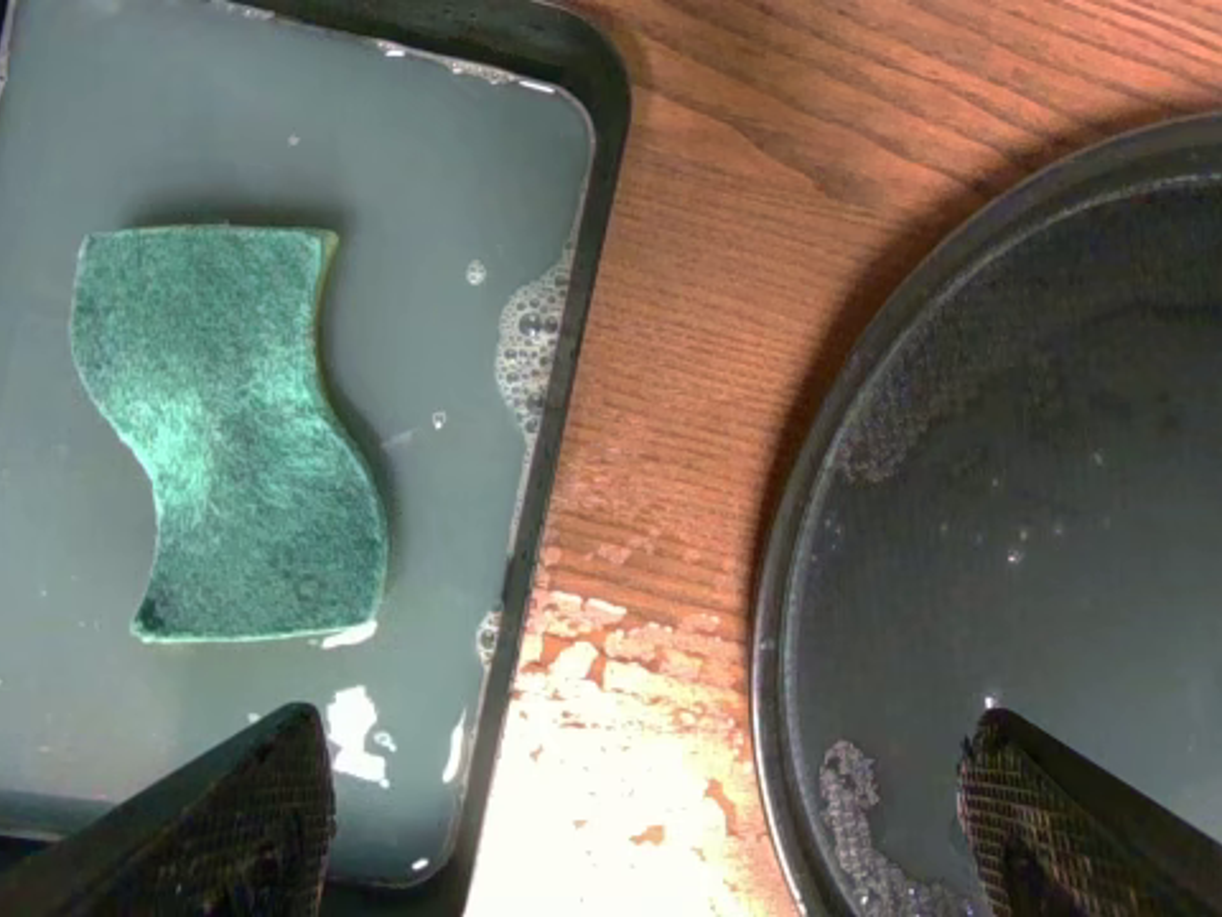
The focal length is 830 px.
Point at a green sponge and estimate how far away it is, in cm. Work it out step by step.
Location: (225, 434)
Opposite edges: (190, 224), (266, 638)
Apparent size = sqrt((266 - 190)^2 + (638 - 224)^2) = 421 px
True size: about 11.1 cm
Depth = focal length * true size / apparent size = 830 * 11.1 / 421 = 21.9 cm
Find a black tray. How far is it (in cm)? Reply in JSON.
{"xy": [1151, 485], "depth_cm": 28.8}
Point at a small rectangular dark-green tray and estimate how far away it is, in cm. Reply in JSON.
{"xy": [568, 154], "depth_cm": 25.8}
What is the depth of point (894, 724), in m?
0.280
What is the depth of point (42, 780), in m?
0.248
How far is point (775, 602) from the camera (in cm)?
26.9
